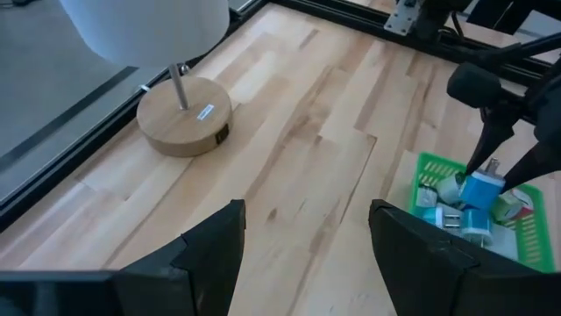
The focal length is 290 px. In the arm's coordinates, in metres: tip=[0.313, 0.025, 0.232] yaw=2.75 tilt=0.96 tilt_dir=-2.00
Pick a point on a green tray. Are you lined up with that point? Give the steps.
Green tray: at (435, 167)
Where the gripper would land if lowered vertically: (280, 306)
Gap right in the picture ≈ 0.205 m
Gap up in the picture ≈ 0.164 m
Picture right, in the arm's axes = (cos(yaw), sin(yaw)) = (cos(2.75), sin(2.75)) = (-0.924, 0.382)
Picture up, in the arm's axes = (-sin(yaw), cos(yaw)) = (-0.382, -0.924)
Move = gap right × picture right + gap up × picture up = 0.205 × (-0.924, 0.382) + 0.164 × (-0.382, -0.924) = (-0.252, -0.073) m
New position = tip + move = (0.313, 0.025) + (-0.252, -0.073) = (0.061, -0.048) m
Distance to move = √((-0.252)² + (-0.073)²) = 0.262 m
Lined up (within 0.02 m)? 0.262 ≥ 0.02, so no
